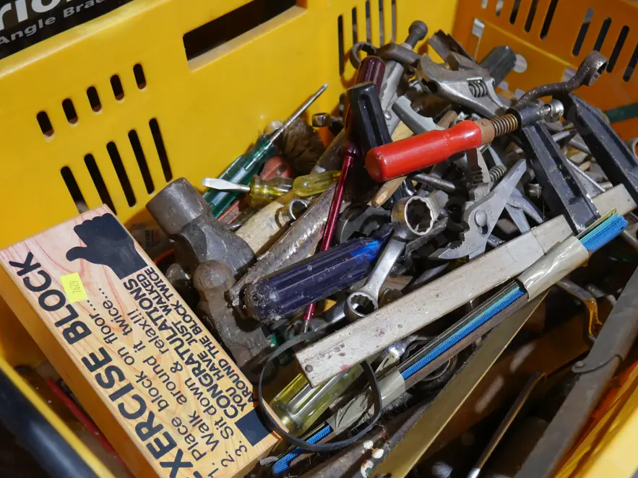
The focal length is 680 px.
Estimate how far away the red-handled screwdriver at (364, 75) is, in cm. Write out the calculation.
Opposite edges: (376, 56), (302, 333)
Actual span across the line of sight ≈ 22.3 cm
Span in pixels = sqrt((376 - 302)^2 + (333 - 56)^2) = 287 px
Distance = focal length * actual span / span in pixels = 680 * 22.3 / 287 = 52.8 cm
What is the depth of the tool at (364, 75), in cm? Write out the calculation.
Opposite edges: (376, 56), (302, 333)
Actual span across the line of sight ≈ 22.3 cm
Span in pixels = sqrt((376 - 302)^2 + (333 - 56)^2) = 287 px
Distance = focal length * actual span / span in pixels = 680 * 22.3 / 287 = 52.8 cm
